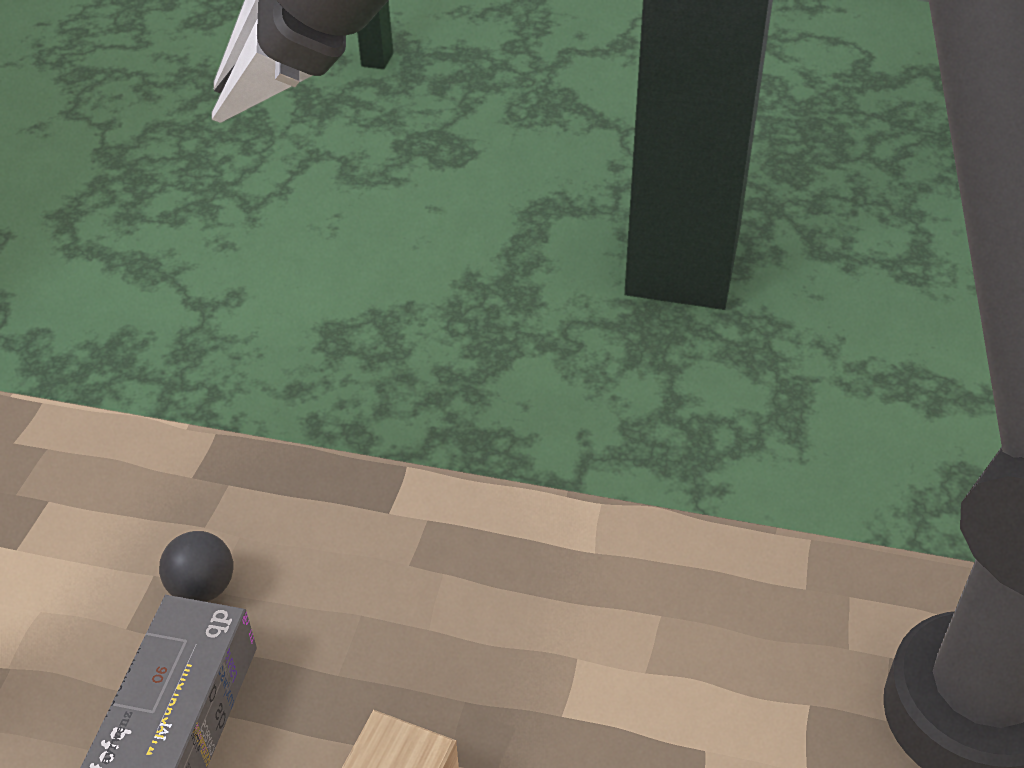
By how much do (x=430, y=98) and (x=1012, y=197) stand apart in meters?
2.04

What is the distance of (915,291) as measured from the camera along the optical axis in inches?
78.58

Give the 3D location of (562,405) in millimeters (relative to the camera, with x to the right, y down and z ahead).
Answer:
(72, 31, 1836)

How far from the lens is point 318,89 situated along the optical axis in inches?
95.37

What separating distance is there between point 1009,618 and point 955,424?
130.7 cm

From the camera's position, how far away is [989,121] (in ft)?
1.40

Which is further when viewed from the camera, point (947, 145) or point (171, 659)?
point (947, 145)

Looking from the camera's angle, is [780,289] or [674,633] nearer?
[674,633]

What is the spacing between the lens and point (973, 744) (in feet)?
1.99

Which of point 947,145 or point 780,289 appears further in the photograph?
point 947,145

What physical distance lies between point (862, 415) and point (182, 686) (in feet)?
4.46

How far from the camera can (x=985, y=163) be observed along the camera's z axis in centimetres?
43.7

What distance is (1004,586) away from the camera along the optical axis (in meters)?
0.55

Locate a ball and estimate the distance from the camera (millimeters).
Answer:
(196, 566), 685 millimeters

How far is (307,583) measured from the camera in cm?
72.0

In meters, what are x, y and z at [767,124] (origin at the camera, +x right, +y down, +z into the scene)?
(0.463, -0.470, 2.319)

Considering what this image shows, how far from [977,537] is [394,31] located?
87.49 inches

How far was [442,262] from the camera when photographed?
81.19 inches
